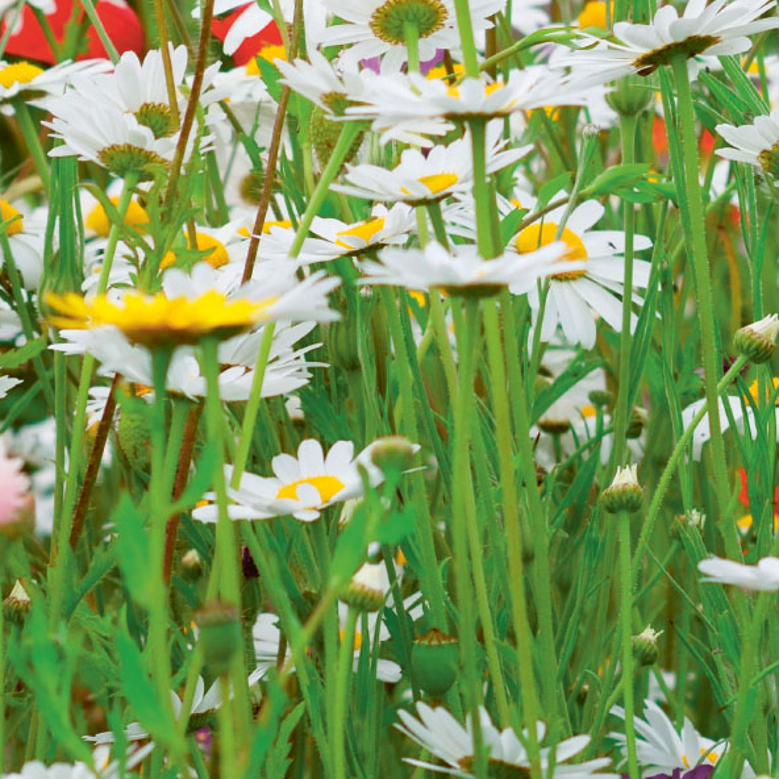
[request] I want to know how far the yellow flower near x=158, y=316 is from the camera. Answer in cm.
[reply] 49 centimetres.
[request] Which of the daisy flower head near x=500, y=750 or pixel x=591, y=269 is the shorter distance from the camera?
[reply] The daisy flower head near x=500, y=750.
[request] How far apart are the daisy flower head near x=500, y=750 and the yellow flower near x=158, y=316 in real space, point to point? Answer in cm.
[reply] 12 centimetres.
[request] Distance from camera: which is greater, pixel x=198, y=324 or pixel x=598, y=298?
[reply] Pixel x=598, y=298.
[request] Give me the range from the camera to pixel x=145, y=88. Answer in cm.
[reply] 68 centimetres.
